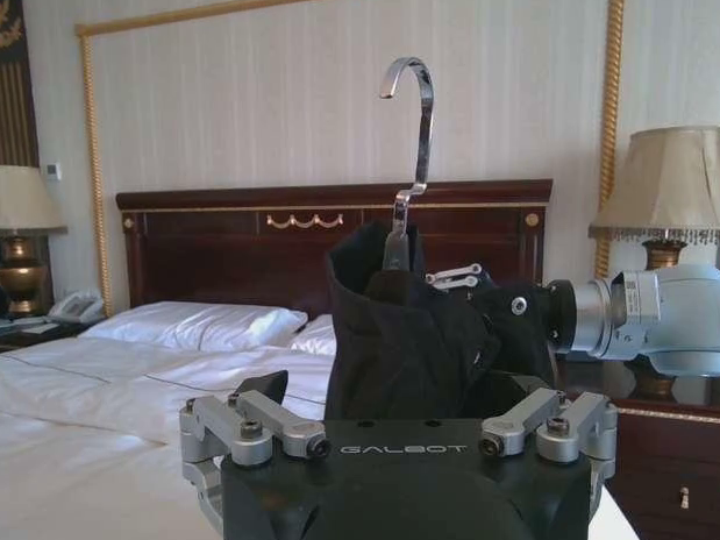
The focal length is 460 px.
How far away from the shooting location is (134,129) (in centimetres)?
223.8

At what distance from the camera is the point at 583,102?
1637mm

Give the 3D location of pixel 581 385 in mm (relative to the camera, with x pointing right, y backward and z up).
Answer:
(633, -1294, -331)

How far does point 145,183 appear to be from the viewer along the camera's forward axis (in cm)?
225.6

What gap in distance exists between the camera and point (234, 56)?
203.1 cm

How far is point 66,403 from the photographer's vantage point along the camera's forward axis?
111.5cm

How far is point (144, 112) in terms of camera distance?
2207 millimetres

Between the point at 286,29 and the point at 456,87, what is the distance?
77.3cm

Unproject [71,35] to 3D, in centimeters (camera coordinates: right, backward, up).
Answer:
(-143.4, -228.6, 116.6)

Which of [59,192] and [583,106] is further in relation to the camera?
[59,192]

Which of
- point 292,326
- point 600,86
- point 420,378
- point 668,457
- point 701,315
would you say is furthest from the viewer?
point 292,326

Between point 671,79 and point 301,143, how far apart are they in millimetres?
1391

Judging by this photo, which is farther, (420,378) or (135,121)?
(135,121)

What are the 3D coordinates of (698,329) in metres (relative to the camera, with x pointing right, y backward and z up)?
(0.284, -0.377, -0.050)

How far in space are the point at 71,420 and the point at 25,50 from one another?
7.297 feet

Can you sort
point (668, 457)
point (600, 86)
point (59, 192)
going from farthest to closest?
1. point (59, 192)
2. point (600, 86)
3. point (668, 457)

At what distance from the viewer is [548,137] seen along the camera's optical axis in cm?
168.7

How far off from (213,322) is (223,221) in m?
0.525

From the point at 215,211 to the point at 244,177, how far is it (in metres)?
0.204

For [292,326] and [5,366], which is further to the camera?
[292,326]

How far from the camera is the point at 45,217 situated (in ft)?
7.269

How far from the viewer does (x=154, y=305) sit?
2058mm

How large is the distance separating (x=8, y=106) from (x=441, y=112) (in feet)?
7.549
